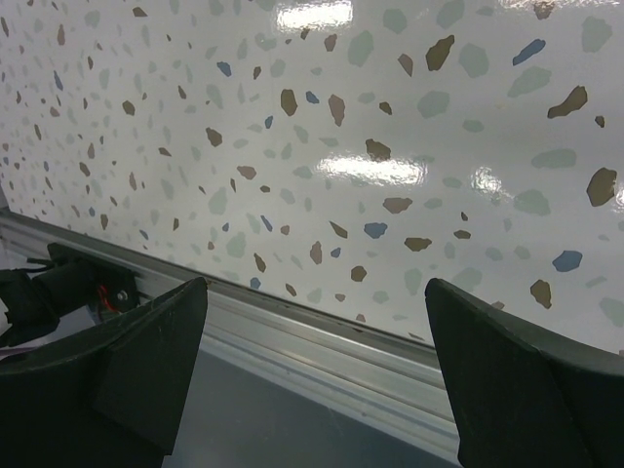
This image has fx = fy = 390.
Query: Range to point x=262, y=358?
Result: about 40.3 centimetres
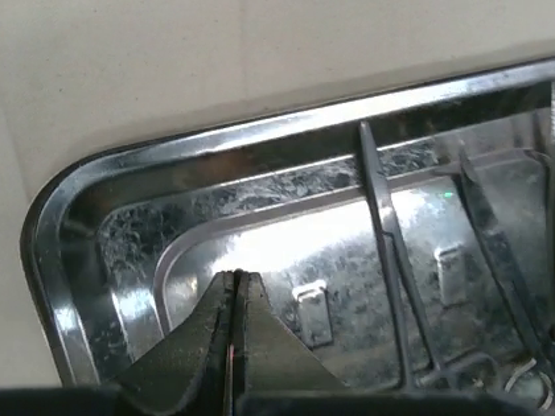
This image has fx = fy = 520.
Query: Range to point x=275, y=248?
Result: about 18.8 centimetres
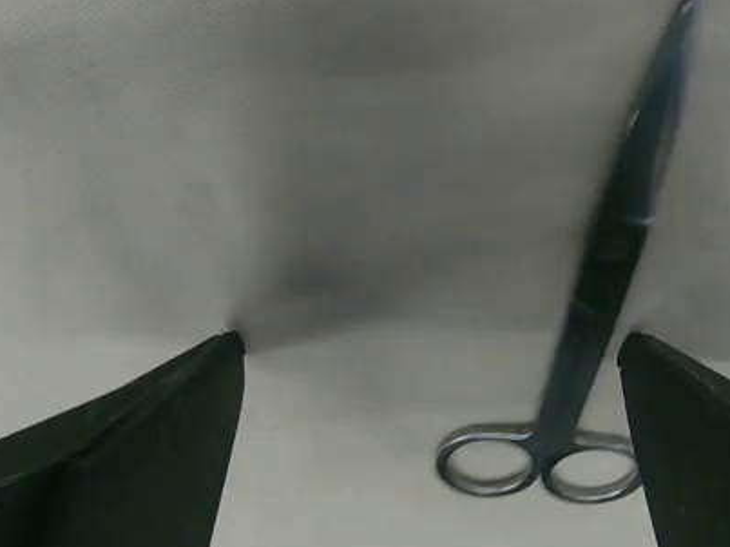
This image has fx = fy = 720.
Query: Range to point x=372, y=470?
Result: about 18.3 centimetres
